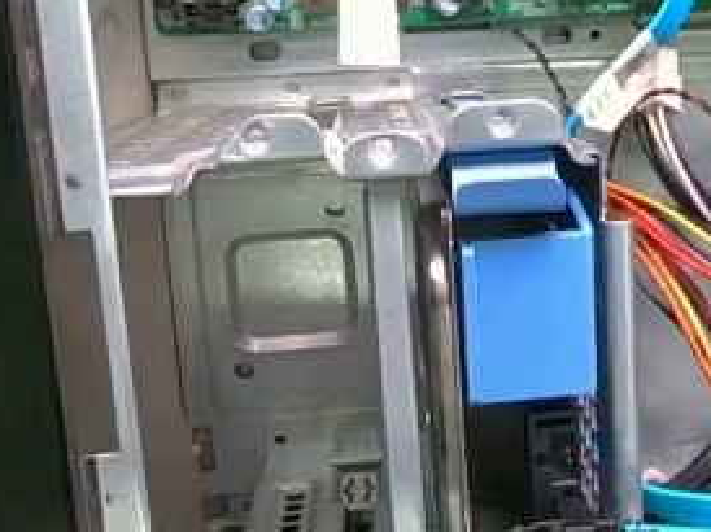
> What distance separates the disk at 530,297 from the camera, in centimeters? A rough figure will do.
16 cm.
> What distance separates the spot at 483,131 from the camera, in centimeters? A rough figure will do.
15 cm.
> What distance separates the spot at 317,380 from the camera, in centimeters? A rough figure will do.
33 cm.
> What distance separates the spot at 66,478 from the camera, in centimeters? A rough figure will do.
15 cm.
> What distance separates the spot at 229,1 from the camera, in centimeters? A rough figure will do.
29 cm.
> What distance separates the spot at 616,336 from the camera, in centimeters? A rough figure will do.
17 cm.
